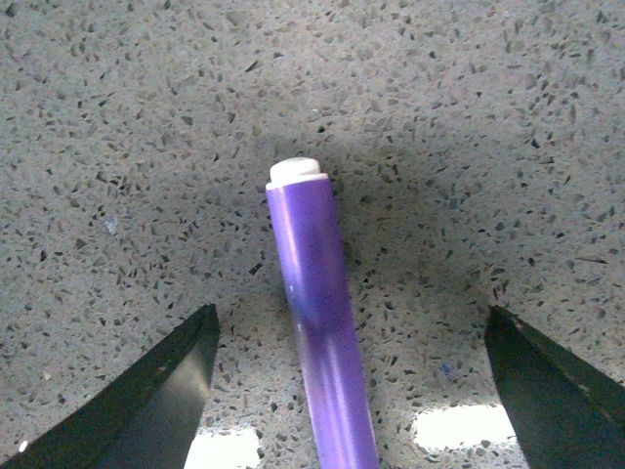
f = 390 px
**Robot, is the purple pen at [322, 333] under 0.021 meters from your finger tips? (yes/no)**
Yes.

